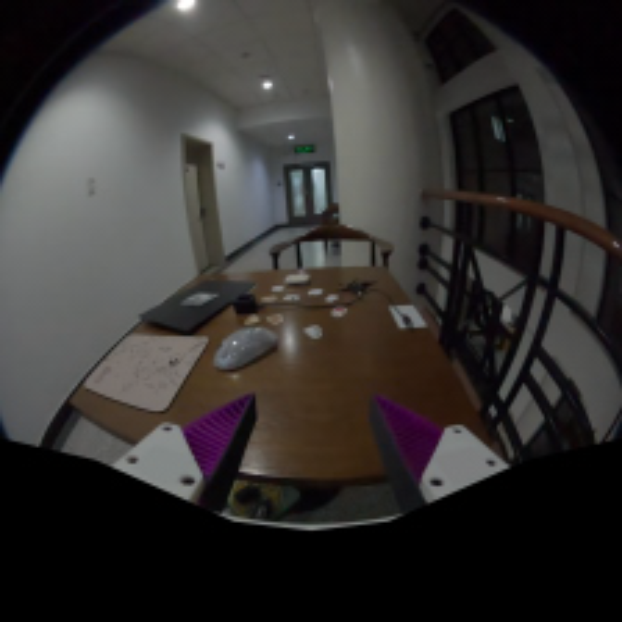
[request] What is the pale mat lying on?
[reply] The pale mat is lying on the wooden table.
[request] Compare the depth of the spot at pixel (298,104) and the point at (301,154). Which is farther?
[reply] The point at (301,154)
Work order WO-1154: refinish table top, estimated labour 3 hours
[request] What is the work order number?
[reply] WO-1154
[request] Quick one: depth of the long wooden desk at (320,390), in centimetres?
[reply] ~33 cm
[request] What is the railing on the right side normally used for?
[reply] It is normally used to keep people from falling over an edge and to give them something to hold.
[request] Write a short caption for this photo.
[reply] A gripper faces a wooden table scattered with small items, with a hallway beyond.
